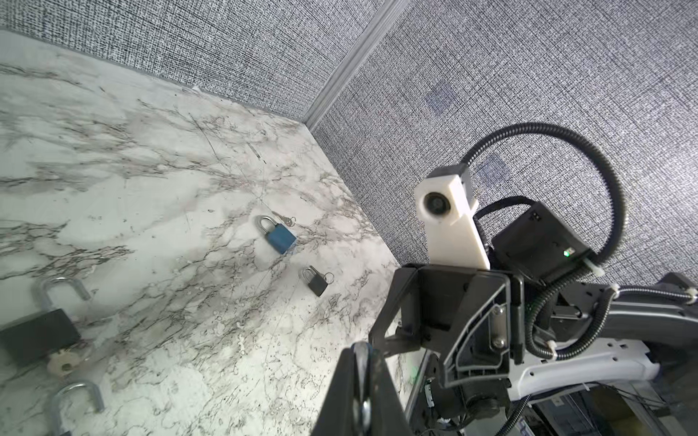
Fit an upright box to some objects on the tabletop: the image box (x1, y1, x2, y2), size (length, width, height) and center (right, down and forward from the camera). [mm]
- blue padlock: [260, 216, 296, 254]; [68, 35, 16]; [-129, 27, 424] mm

